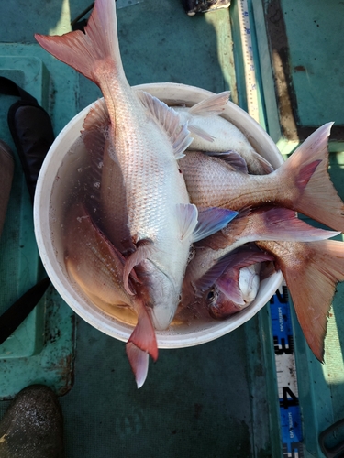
Tell me if the white plastic bucket would slide into a 0.2 m opening without touching the sides.
A) Yes
B) No
B
What is the depth value of the white plastic bucket?
A) 3.852 m
B) 1.338 m
C) 2.270 m
D) 0.789 m
D
